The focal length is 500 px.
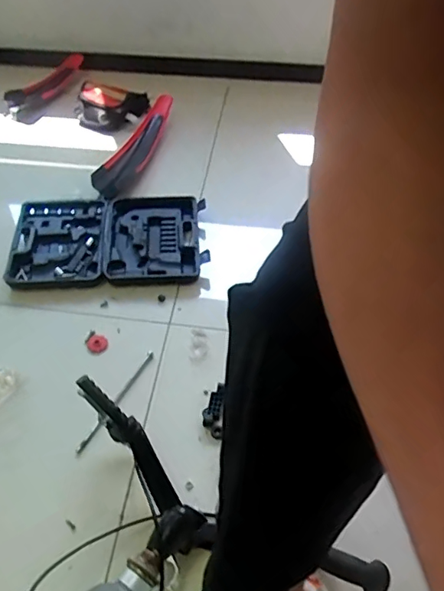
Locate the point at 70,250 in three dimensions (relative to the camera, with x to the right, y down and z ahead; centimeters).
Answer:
(-30.6, -8.9, 99.6)

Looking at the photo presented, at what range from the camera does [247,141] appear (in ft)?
4.405

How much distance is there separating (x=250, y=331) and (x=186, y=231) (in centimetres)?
77.0

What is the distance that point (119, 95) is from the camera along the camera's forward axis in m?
1.390

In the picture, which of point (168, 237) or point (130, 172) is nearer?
point (168, 237)

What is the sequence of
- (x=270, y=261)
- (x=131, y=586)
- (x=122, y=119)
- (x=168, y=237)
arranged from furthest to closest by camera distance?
(x=122, y=119) → (x=168, y=237) → (x=131, y=586) → (x=270, y=261)

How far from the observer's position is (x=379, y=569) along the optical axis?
508mm

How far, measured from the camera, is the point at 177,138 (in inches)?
51.68

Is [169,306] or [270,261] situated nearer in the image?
[270,261]

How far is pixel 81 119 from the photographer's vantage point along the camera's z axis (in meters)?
1.385

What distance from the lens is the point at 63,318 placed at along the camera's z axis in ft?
2.895

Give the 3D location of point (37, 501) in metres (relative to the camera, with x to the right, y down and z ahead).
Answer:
(-0.263, 0.292, 0.667)

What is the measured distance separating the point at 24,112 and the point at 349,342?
1420 millimetres

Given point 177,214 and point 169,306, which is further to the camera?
point 177,214

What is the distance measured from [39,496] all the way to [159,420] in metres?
0.208

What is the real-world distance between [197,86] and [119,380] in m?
0.964

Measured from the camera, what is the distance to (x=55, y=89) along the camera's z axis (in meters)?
1.464

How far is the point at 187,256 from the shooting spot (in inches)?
39.88

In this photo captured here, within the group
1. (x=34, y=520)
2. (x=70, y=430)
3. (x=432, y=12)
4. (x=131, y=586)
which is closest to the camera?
(x=432, y=12)

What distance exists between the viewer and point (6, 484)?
690 mm

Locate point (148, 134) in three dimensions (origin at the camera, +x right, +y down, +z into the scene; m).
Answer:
(-0.189, -0.404, 1.293)

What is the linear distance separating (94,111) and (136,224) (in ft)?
1.629
